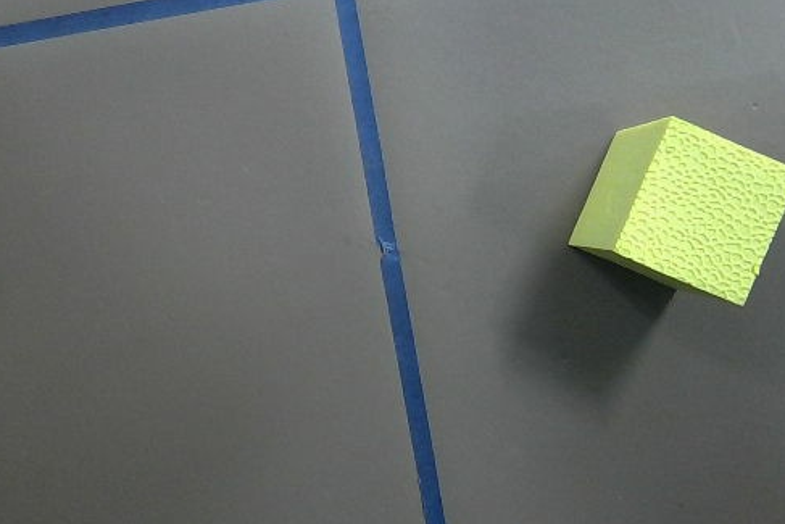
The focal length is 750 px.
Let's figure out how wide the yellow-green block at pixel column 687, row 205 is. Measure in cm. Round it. It measures about 8 cm.
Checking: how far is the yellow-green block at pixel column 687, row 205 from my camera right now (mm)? That's 308 mm.
